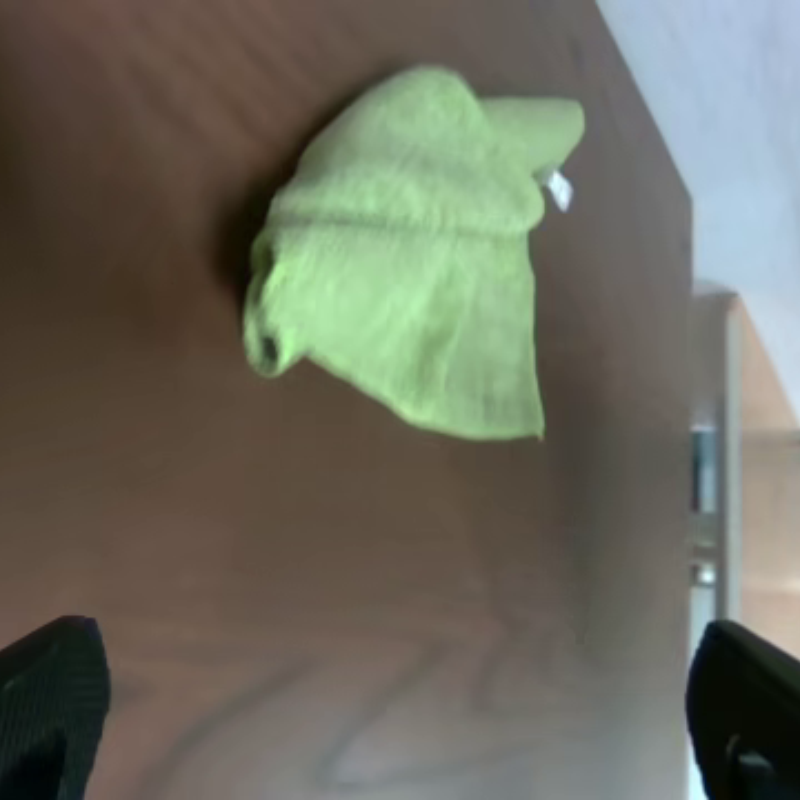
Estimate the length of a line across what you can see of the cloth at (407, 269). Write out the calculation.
Physical size ≈ 15.5 cm
Opposite edges: (389, 407), (434, 70)
Apparent size = sqrt((434 - 389)^2 + (407 - 70)^2) = 340 px
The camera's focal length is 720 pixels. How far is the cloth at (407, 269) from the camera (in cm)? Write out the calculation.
Depth = focal length * physical size / apparent size = 720 * 15.5 / 340 = 32.8 cm
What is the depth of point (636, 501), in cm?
72.5
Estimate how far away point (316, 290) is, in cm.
25.5
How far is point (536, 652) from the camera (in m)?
0.495
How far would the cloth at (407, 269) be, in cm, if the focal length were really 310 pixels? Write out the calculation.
Depth = focal length * physical size / apparent size = 310 * 15.5 / 340 = 14.1 cm
